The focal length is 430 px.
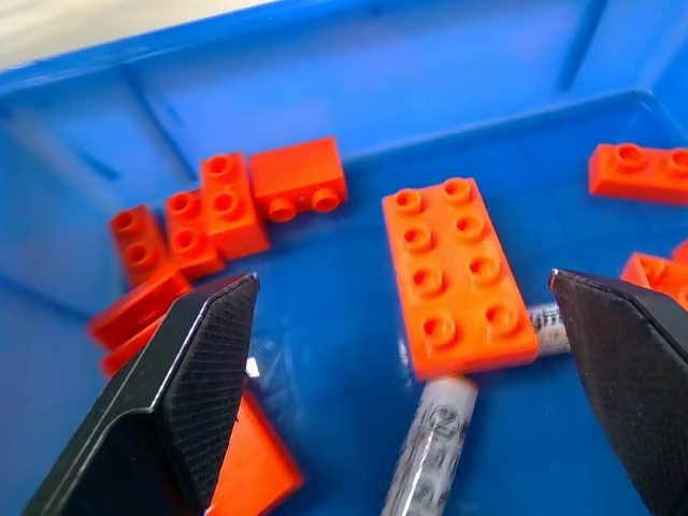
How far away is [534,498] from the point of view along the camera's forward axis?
4.55 inches

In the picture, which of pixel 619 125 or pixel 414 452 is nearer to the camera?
pixel 414 452

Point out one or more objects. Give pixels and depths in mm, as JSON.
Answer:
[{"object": "orange brick", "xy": [457, 275], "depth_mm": 129}, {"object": "battery", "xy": [435, 449], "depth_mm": 111}]

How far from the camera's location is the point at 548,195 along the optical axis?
160 millimetres

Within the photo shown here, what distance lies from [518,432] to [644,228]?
0.088 metres

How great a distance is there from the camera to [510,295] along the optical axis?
0.404ft

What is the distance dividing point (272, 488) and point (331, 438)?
0.93 inches

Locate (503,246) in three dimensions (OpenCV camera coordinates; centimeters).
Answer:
(5.9, -0.4, 15.2)

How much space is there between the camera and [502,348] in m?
0.116

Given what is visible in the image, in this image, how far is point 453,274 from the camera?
0.425 feet

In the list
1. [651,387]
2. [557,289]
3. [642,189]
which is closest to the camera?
[651,387]

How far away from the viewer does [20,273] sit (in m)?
0.127

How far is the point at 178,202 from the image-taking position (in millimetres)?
162

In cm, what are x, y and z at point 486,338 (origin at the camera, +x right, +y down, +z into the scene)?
(4.1, 2.3, 11.8)

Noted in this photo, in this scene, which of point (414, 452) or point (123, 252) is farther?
point (123, 252)

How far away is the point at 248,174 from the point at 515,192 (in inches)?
4.02

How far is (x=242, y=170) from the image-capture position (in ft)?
0.518

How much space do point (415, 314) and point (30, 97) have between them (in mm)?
133
